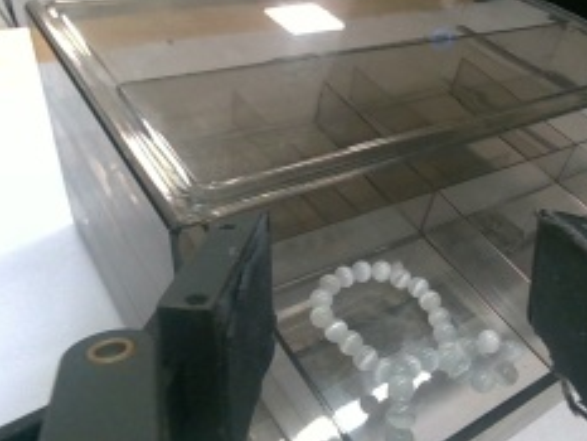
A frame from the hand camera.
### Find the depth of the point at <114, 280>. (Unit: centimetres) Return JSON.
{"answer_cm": 21.1}

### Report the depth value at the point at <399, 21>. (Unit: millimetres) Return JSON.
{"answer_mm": 262}

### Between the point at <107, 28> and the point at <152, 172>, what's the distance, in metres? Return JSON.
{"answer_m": 0.102}

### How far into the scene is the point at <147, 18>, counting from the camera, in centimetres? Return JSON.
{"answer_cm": 21.5}

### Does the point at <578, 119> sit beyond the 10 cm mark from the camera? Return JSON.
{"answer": true}

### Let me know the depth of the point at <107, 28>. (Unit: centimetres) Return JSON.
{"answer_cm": 20.6}

